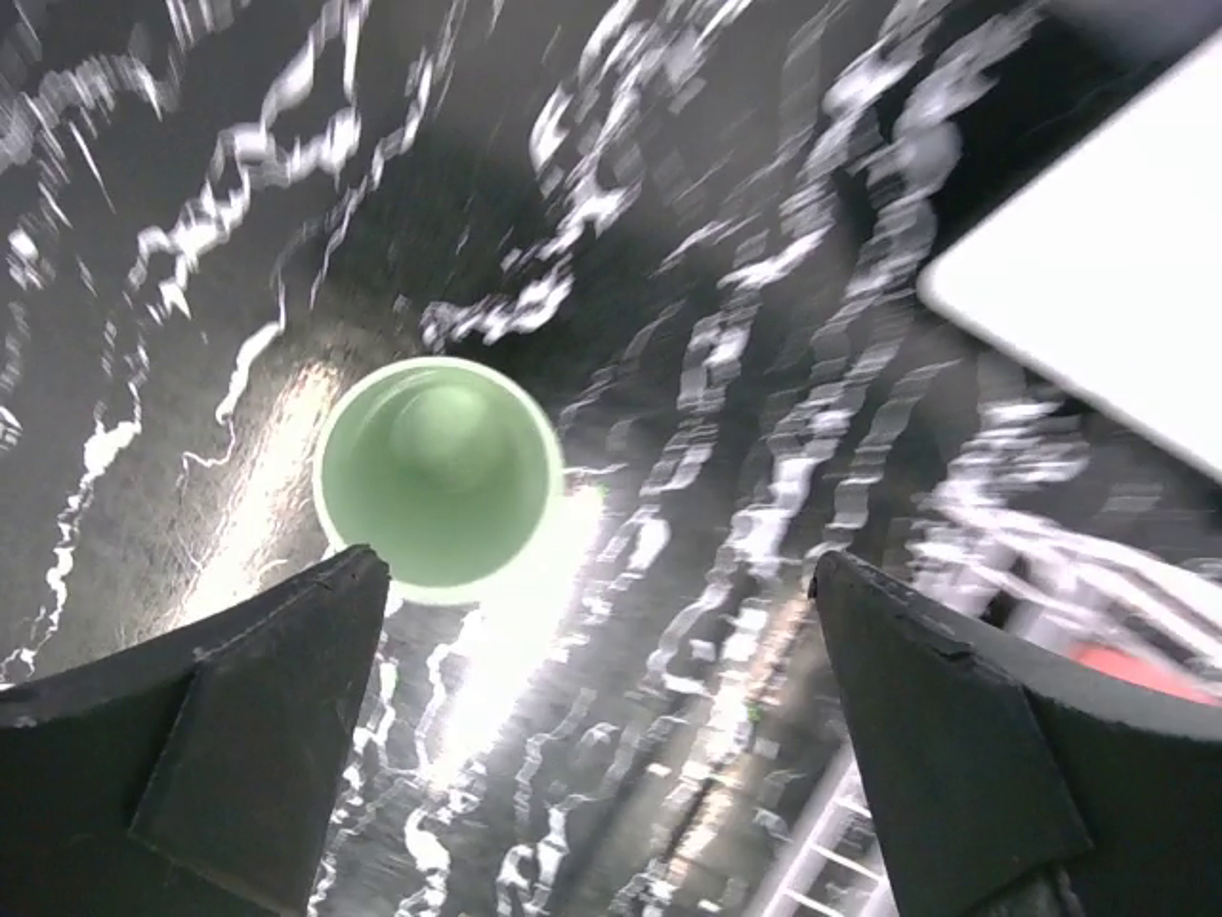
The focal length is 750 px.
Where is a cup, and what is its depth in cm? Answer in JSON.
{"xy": [472, 516], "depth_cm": 26.8}
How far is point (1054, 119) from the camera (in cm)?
37.1
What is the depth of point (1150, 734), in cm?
6.1
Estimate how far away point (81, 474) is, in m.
0.313
